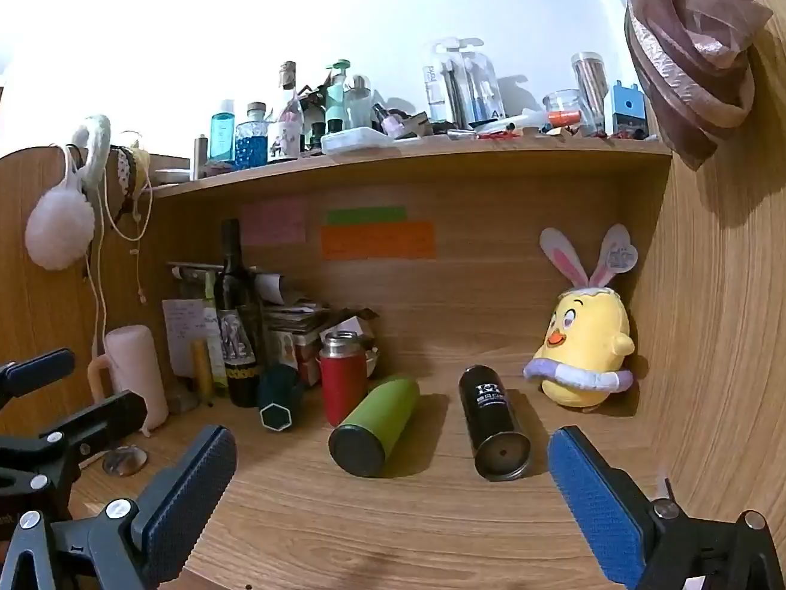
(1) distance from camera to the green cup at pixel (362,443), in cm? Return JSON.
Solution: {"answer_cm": 37.8}
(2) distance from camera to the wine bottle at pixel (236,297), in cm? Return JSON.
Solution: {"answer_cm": 52.9}
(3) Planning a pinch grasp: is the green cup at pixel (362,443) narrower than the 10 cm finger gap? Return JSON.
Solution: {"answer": true}
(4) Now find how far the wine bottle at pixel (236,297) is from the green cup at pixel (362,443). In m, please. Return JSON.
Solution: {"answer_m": 0.305}
